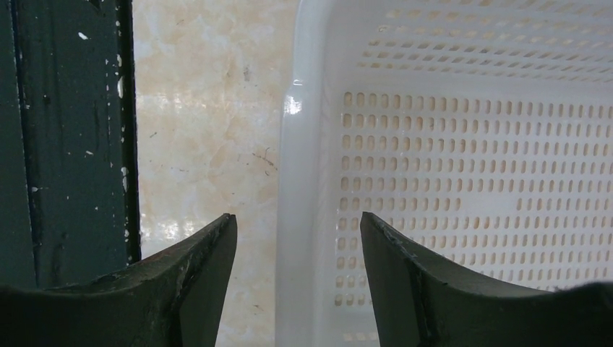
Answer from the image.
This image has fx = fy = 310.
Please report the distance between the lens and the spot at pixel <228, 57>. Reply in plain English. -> The camera is 223 millimeters from the spot at pixel <228, 57>.
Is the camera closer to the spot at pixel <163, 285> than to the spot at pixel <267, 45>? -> Yes.
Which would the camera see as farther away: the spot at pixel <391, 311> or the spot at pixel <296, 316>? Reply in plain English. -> The spot at pixel <296, 316> is further away.
